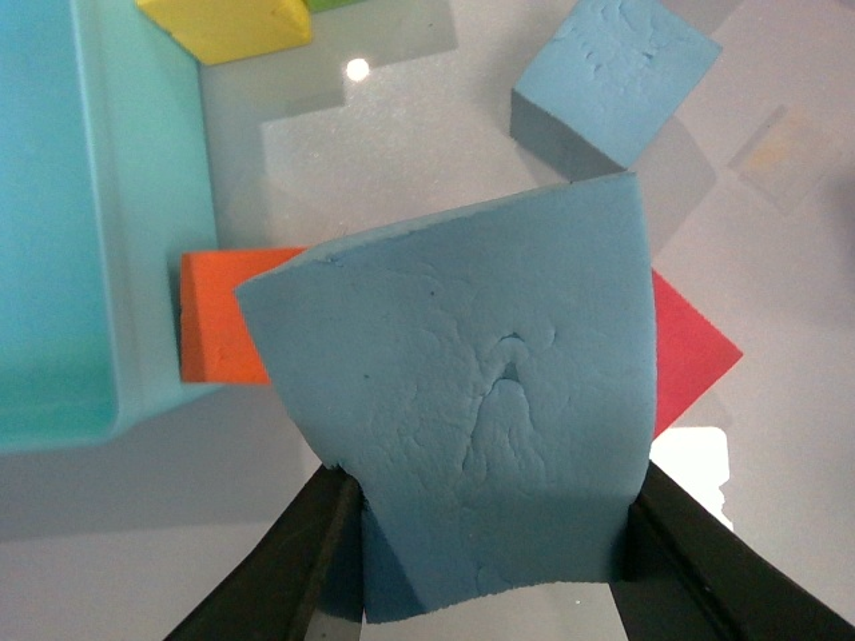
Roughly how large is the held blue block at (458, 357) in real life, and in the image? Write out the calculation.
Real size ≈ 6.0 cm
Opposite edges: (432, 216), (503, 590)
Size in pixels = sqrt((503 - 432)^2 + (590 - 216)^2) = 381 px
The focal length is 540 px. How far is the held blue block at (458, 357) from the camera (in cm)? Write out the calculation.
Depth = focal length * real size / size in pixels = 540 * 6.0 / 381 = 8.5 cm
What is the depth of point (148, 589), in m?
0.305
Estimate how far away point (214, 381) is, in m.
0.231
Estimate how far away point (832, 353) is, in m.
0.259
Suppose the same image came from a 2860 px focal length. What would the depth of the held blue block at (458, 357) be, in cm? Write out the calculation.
Depth = focal length * real size / size in pixels = 2860 * 6.0 / 381 = 45.0 cm
